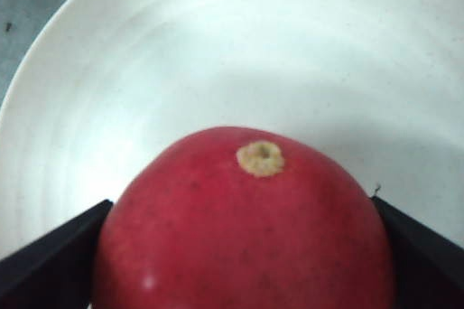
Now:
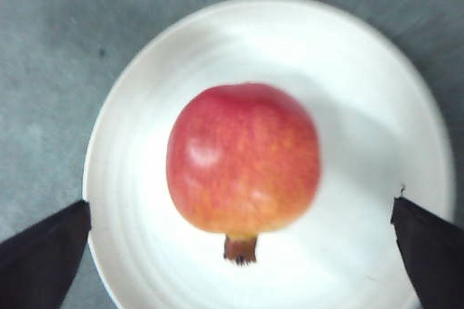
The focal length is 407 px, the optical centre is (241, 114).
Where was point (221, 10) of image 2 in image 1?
out of view
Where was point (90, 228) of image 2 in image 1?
on the gripper
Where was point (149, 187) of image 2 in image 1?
hidden
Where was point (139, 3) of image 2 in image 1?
out of view
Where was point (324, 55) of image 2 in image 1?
[341, 10]
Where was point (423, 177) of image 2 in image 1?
out of view
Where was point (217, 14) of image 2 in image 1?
out of view
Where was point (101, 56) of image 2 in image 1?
[8, 31]
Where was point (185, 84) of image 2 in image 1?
[124, 69]
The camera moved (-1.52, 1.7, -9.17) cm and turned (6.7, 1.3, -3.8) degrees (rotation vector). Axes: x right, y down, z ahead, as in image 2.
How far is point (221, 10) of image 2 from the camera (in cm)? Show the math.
In image 1: out of view, so can't triangulate
Estimated depth ≈ 24.3 cm
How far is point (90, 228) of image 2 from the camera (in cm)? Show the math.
In image 1: it moves with the camera, so can't triangulate
Estimated depth ≈ 11.0 cm
